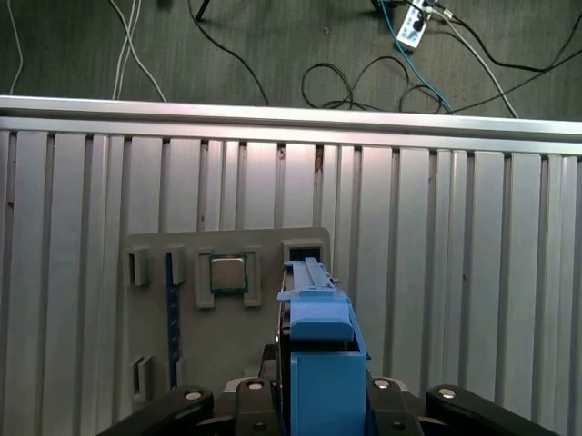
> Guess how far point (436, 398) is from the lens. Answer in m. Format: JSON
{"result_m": 0.106}
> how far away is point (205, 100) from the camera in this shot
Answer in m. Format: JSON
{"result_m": 1.220}
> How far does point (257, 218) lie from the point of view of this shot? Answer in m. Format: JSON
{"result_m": 0.375}
